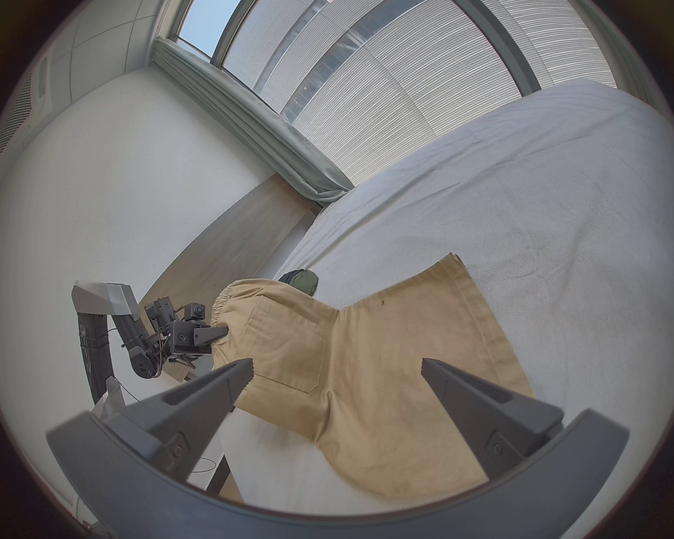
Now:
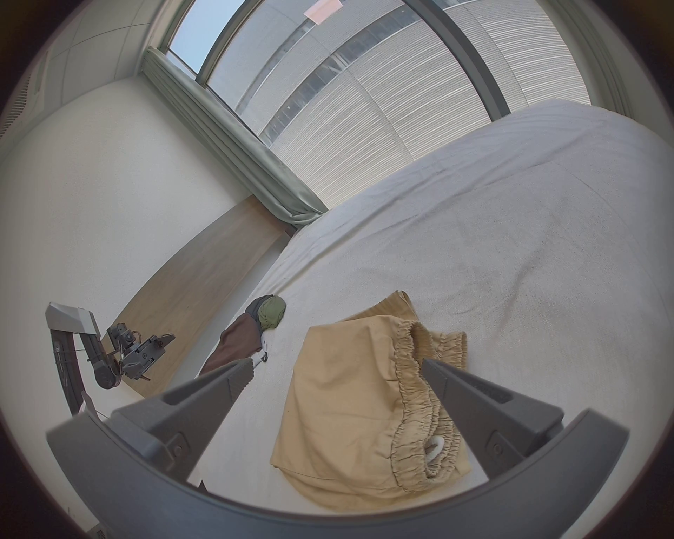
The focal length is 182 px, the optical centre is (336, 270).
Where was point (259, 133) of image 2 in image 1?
[279, 112]
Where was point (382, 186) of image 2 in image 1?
[413, 160]
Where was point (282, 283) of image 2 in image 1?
[312, 257]
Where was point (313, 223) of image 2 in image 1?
[340, 200]
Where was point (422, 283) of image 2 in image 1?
[475, 248]
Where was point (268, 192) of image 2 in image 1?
[293, 169]
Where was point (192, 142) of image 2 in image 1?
[212, 124]
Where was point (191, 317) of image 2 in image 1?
[218, 294]
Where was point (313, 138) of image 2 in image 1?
[337, 112]
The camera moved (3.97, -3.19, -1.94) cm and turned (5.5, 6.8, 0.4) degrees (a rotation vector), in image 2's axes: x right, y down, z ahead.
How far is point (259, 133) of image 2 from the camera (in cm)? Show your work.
In image 1: (279, 112)
Lens distortion: too large to triangulate
Depth by eye: about 110.5 cm
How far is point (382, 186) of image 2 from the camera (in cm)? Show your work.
In image 1: (413, 160)
Lens distortion: too large to triangulate
Depth by eye: about 86.6 cm
